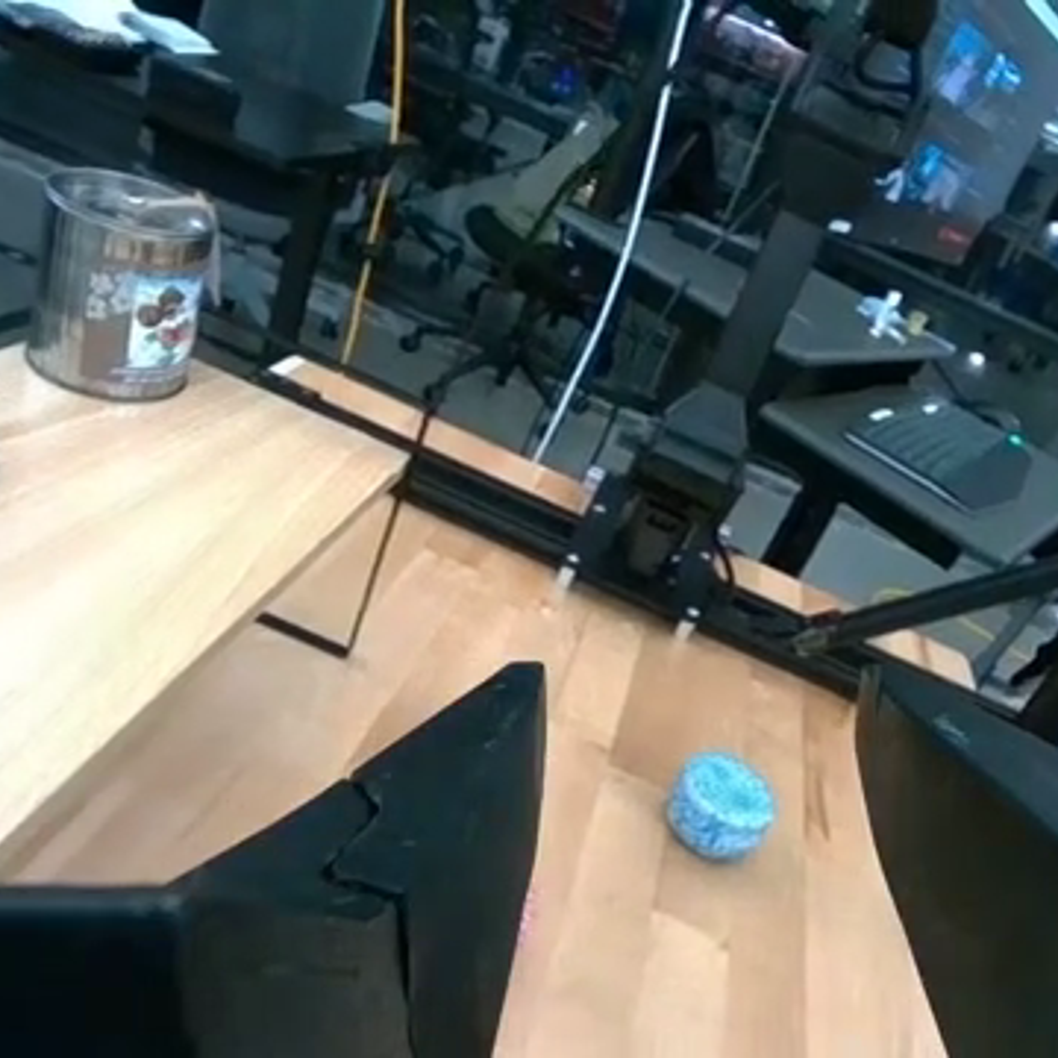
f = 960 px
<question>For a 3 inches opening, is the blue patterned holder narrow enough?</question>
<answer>yes</answer>
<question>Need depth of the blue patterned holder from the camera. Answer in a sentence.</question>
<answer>The image puts the blue patterned holder at a depth of 22.2 inches.</answer>
